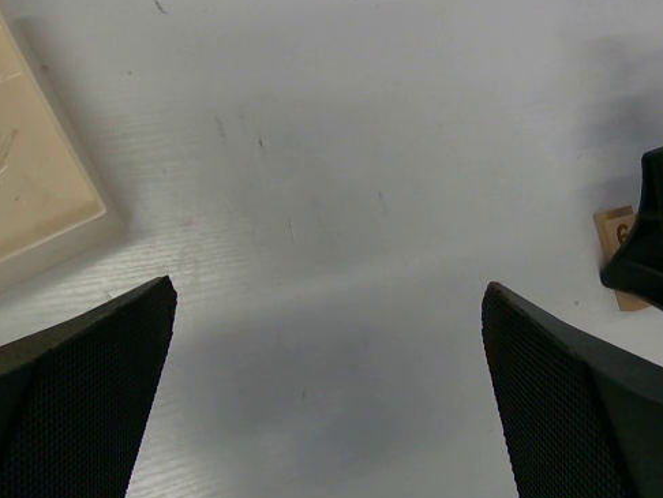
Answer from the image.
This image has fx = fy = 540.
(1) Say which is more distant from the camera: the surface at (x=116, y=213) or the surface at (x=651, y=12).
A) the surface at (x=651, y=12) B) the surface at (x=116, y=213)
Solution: A) the surface at (x=651, y=12)
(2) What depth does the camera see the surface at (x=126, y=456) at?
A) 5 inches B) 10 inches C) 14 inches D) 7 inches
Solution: A) 5 inches
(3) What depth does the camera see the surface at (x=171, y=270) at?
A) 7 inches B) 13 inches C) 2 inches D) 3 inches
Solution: B) 13 inches
